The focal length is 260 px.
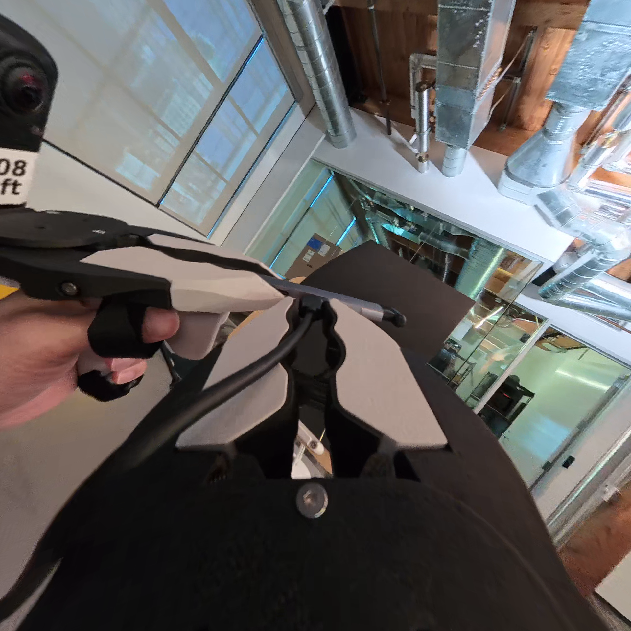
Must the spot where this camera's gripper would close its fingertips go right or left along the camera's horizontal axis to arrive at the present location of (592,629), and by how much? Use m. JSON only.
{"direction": "right", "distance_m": 0.042}

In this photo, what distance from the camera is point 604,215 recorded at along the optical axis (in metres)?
2.110

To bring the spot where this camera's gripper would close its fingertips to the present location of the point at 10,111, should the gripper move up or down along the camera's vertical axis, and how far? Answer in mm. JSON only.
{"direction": "up", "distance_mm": 83}

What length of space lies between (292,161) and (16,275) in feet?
12.594

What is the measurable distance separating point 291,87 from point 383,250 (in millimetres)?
3495

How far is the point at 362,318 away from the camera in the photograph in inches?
4.33

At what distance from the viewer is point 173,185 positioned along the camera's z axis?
2828 mm

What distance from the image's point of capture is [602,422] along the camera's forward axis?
2.939 m

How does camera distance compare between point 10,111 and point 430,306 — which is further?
point 430,306

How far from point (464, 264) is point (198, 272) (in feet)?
16.609

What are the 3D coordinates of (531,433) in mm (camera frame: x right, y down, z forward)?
(2943, 1611, 3600)

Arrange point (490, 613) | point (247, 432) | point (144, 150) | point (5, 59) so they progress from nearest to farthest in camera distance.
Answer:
point (490, 613) → point (247, 432) → point (5, 59) → point (144, 150)

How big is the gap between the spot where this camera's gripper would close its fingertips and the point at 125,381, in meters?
0.140

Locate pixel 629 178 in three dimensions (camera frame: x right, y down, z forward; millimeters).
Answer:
(2592, -1126, 2183)

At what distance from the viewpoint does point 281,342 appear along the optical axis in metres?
0.098

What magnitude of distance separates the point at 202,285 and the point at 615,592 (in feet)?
18.483

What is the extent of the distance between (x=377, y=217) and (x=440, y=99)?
8.931 feet

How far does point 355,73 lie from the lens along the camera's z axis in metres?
3.167

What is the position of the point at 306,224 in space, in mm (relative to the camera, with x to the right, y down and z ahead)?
(-165, -1653, 4833)

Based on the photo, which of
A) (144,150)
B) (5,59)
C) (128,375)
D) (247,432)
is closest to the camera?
(247,432)

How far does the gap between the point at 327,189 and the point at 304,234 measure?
0.872m

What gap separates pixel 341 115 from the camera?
2.905 metres

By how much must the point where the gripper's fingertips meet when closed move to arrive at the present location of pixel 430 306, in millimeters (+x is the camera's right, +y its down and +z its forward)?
(233, -11, 391)

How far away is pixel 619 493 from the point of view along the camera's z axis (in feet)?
6.341

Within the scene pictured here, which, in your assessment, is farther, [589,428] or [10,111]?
[589,428]

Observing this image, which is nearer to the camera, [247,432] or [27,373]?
[247,432]

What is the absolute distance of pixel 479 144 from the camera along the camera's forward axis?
2714 millimetres
